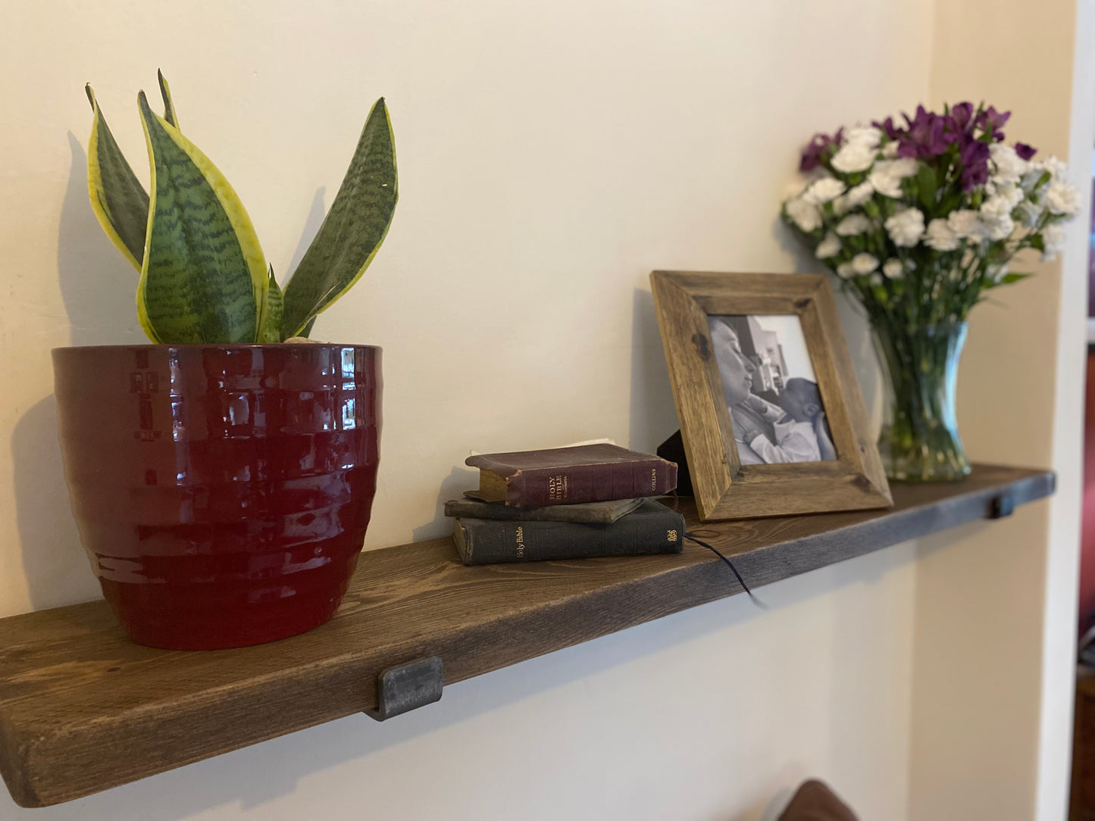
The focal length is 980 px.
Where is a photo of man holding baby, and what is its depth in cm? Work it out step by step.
Location: (771, 390)
Endpoints: (741, 316), (799, 461)
Size in pixels = √((799 - 741)² + (461 - 316)²) = 156 px
Actual size ≈ 14.0 cm
Distance = focal length × actual size / size in pixels = 980 × 14.0 / 156 = 87.9 cm
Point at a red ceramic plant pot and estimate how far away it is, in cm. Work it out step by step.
Location: (220, 482)
Endpoints: (61, 438), (367, 523)
Size in pixels = √((367 - 61)² + (523 - 438)²) = 318 px
Actual size ≈ 17.2 cm
Distance = focal length × actual size / size in pixels = 980 × 17.2 / 318 = 53.0 cm
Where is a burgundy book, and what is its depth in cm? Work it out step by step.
Location: (573, 475)
Endpoints: (481, 477), (676, 473)
Size in pixels = √((676 - 481)² + (477 - 473)²) = 195 px
Actual size ≈ 13.7 cm
Distance = focal length × actual size / size in pixels = 980 × 13.7 / 195 = 68.9 cm
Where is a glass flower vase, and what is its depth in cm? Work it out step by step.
Location: (921, 402)
Endpoints: (919, 326), (924, 481)
Size in pixels = √((924 - 919)² + (481 - 326)²) = 155 px
Actual size ≈ 16.9 cm
Distance = focal length × actual size / size in pixels = 980 × 16.9 / 155 = 106.9 cm
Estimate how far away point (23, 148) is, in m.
0.59
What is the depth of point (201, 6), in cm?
64.5
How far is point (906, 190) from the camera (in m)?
0.98
